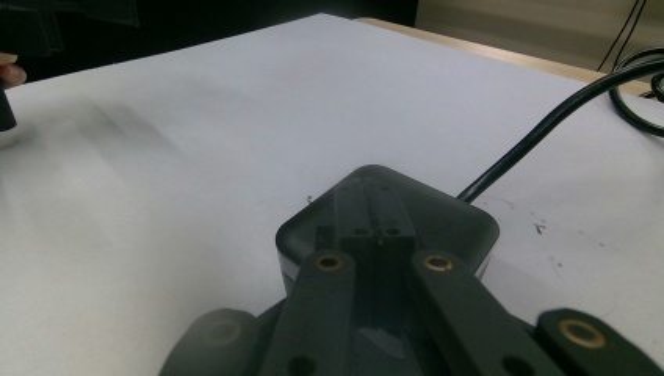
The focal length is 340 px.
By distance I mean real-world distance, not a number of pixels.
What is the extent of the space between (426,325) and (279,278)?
4.60 inches

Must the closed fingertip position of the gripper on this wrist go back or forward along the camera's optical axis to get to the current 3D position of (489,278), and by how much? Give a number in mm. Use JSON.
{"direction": "forward", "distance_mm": 51}

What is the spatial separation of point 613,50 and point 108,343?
57.76 inches

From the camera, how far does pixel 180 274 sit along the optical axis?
172 mm

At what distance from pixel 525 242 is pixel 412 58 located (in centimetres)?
27.8

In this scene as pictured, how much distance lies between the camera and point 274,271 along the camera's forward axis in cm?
17.2

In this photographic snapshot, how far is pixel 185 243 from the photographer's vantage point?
7.42 inches

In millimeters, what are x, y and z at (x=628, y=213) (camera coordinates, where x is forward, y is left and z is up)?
(192, -169, -14)

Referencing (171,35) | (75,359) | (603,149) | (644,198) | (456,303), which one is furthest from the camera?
(171,35)

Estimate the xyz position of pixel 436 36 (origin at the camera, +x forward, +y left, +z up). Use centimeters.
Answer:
(51.6, -16.1, 23.2)

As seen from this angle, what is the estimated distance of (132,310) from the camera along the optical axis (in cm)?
15.8

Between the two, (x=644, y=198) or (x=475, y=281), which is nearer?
(x=475, y=281)

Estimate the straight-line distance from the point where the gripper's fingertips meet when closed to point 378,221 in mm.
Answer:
28

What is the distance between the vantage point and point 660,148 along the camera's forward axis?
239mm

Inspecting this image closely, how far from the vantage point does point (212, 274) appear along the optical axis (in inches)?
6.75

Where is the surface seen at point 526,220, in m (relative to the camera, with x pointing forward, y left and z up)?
(0.191, -0.111, -0.018)

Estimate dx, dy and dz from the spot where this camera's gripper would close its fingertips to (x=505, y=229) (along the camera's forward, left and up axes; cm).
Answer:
(7.4, -8.7, -1.4)

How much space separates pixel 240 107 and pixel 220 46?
0.615 ft

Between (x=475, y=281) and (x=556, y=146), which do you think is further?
(x=556, y=146)

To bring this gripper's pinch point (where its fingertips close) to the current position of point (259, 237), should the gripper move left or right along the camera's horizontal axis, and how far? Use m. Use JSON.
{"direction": "left", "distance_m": 0.049}

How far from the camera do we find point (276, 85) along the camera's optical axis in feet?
1.135

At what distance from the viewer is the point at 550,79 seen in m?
0.335

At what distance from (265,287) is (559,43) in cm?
141.8

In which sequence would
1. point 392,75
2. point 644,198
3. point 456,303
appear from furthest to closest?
point 392,75 > point 644,198 > point 456,303

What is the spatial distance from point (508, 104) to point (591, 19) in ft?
3.763

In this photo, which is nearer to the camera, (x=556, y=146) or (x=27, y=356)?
(x=27, y=356)

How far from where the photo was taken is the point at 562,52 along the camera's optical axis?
3.866 feet
